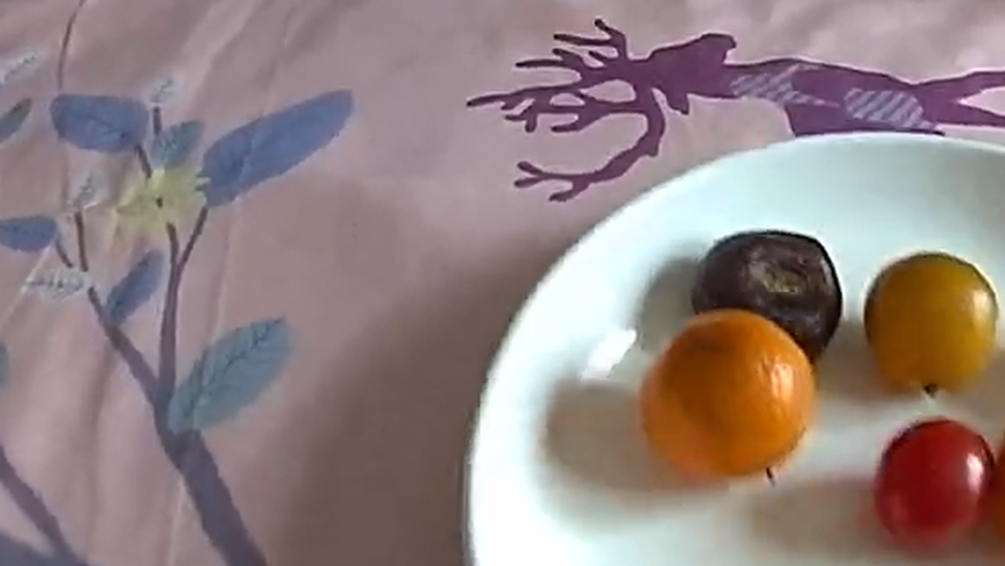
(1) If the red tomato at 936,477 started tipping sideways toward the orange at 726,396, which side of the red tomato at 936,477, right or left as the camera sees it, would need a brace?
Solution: Left.
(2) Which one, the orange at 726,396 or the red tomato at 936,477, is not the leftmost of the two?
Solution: The red tomato.
